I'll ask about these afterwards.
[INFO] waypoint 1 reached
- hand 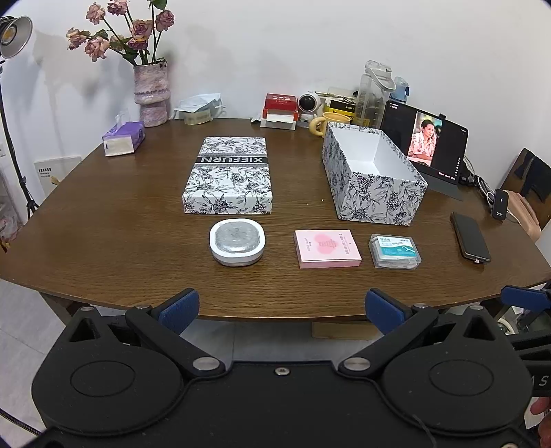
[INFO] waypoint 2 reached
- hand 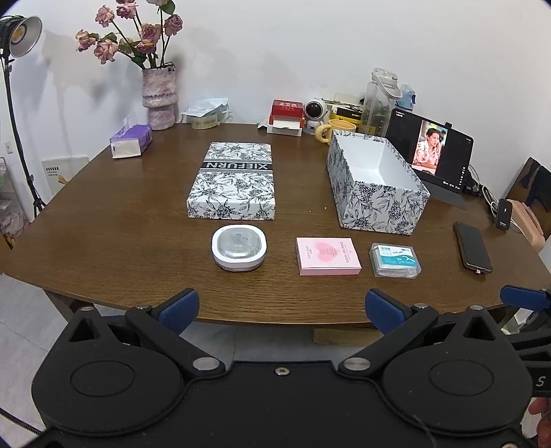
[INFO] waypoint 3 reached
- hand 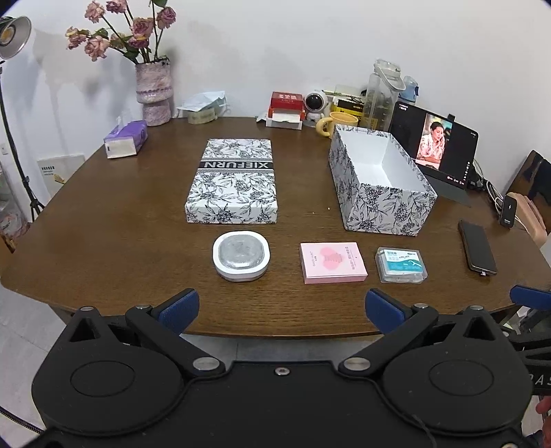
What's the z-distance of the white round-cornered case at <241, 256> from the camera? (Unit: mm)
347 millimetres
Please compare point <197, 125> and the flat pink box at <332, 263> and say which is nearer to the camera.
the flat pink box at <332, 263>
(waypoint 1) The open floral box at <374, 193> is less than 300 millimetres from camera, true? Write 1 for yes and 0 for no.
0
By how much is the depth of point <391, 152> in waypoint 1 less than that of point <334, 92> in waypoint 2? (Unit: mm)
274 millimetres
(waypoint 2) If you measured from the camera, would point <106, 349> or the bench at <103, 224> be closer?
point <106, 349>
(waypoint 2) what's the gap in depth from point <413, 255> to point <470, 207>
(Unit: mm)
215 millimetres
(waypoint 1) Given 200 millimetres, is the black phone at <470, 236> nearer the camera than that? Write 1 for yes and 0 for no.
0
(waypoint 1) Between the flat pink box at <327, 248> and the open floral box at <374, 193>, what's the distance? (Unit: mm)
134 millimetres
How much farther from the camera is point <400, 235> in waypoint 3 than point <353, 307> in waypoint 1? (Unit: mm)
131 millimetres
